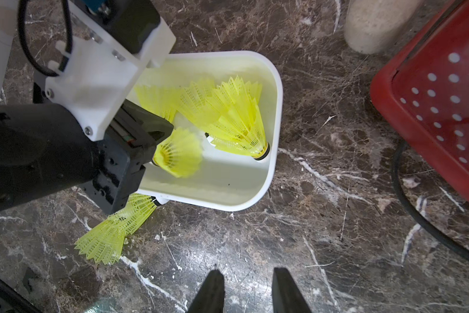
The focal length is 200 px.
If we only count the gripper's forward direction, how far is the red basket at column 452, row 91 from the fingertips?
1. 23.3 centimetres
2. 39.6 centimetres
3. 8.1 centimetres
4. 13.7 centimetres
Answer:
3.
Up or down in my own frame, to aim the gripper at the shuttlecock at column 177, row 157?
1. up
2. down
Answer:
2.
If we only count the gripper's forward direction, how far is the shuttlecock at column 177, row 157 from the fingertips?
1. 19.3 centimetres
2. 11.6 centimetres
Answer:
1.
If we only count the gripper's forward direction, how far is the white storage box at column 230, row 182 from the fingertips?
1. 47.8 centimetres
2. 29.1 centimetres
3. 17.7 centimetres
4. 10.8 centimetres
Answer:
3.
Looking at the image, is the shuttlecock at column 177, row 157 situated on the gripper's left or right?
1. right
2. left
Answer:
2.
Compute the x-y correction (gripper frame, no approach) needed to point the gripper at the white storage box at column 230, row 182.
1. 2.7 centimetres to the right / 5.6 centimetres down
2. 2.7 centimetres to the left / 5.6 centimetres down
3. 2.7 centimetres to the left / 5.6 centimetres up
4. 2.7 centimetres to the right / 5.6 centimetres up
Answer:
2.
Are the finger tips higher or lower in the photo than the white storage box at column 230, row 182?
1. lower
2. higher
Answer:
1.
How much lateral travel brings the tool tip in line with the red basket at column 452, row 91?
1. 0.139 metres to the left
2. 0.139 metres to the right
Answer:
2.
